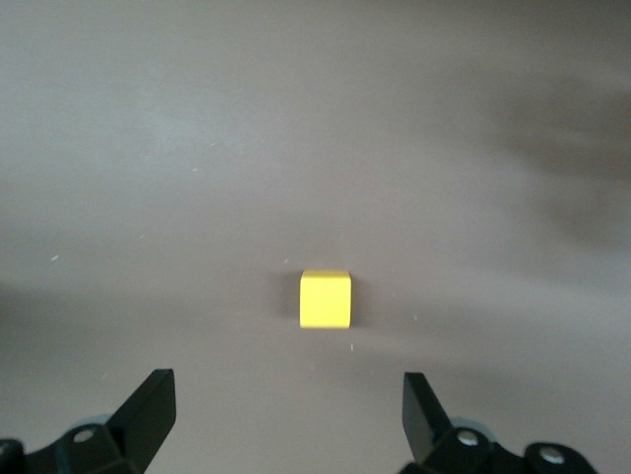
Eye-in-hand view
Operator: Find a yellow block and give the pixel.
Robot: [326, 298]
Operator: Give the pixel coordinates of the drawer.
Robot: Not found
Operator: Tell me how far it is between point [90, 103] and point [206, 269]. (in mm) Roughly is fine. Number only.
Robot: 226
Operator: Tell me how far into the scene point [321, 374] sits, measured from the camera. (in mm) Roughly is fine. Number only.
Robot: 441
